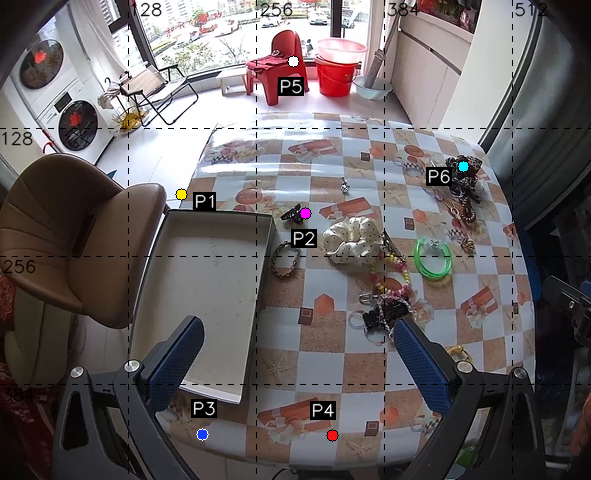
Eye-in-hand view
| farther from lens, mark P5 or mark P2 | Mark P5 |
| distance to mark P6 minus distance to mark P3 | 142mm |
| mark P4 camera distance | 248mm |
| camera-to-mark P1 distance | 1174mm |
